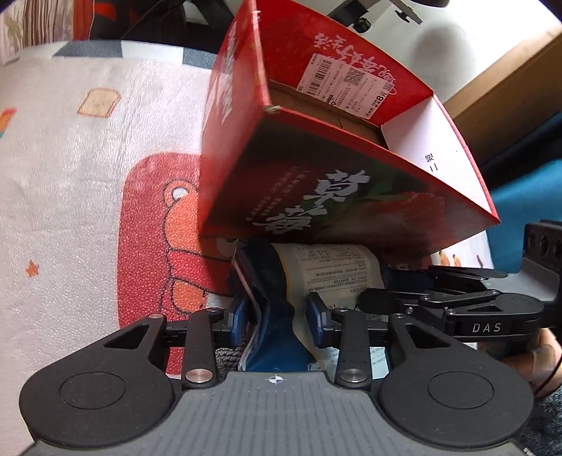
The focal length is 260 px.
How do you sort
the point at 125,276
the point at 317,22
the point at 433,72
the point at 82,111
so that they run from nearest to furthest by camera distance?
the point at 125,276 → the point at 82,111 → the point at 317,22 → the point at 433,72

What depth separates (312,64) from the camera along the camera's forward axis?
0.271 meters

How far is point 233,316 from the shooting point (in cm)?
10.8

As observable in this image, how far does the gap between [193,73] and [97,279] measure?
0.836 feet

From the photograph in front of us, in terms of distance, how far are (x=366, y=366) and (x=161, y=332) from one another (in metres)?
0.067

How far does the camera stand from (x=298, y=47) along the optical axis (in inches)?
9.75

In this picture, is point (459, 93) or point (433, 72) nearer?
point (459, 93)

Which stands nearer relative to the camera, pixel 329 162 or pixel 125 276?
pixel 329 162

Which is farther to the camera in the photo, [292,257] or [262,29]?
[262,29]

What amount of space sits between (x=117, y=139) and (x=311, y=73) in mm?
240

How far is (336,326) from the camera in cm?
9.9

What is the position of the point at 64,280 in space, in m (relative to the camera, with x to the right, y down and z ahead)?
(-0.138, 0.029, 0.127)

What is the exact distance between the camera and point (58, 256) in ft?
0.424

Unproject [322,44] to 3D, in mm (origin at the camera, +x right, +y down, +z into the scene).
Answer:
(53, -227, 245)

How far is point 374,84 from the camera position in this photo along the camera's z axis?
0.300 metres

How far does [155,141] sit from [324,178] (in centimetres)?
15.6

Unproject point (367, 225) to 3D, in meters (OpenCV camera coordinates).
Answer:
(0.070, -0.008, 0.196)

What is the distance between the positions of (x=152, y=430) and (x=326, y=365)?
0.414ft

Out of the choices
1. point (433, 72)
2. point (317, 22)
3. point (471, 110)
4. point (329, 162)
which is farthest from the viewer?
point (433, 72)

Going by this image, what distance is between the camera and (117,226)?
0.524ft

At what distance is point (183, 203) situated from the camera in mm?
192

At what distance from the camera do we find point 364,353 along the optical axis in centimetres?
6.7

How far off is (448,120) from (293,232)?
0.302 meters
